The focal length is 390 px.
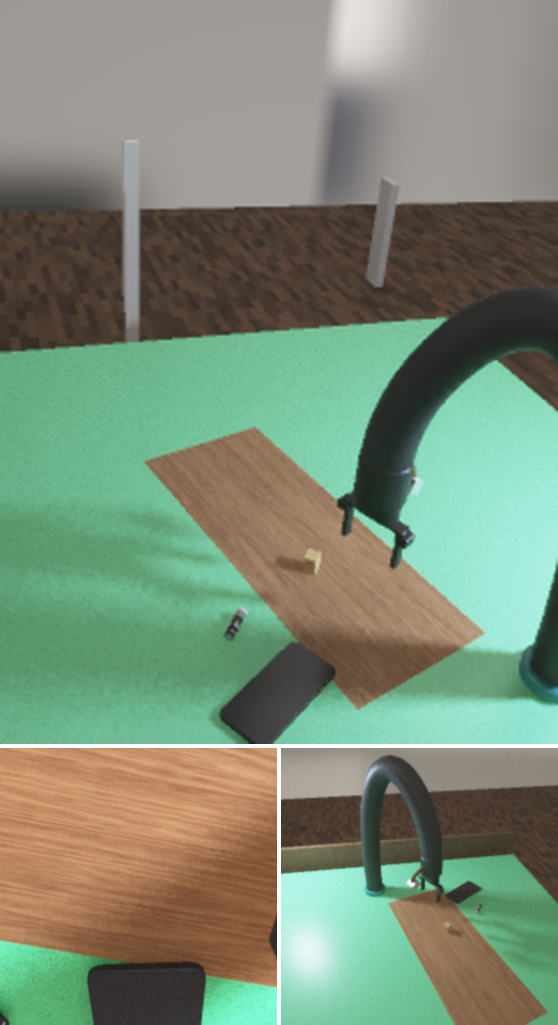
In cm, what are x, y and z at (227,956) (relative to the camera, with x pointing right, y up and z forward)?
(5.6, -4.3, 25.3)

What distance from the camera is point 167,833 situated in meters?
0.20

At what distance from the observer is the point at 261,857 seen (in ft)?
0.69

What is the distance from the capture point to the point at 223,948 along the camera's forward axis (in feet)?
0.81

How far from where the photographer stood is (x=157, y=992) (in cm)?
25.9

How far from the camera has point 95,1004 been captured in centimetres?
26.4

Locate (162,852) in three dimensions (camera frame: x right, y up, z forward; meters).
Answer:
(0.012, 0.018, 0.204)

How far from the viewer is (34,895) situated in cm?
21.7

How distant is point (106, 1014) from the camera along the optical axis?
0.27m

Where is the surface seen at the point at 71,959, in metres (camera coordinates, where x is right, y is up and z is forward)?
(-0.043, -0.047, 0.250)

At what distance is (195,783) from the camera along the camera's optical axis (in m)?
0.18

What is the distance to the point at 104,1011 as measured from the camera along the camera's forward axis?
0.27 m
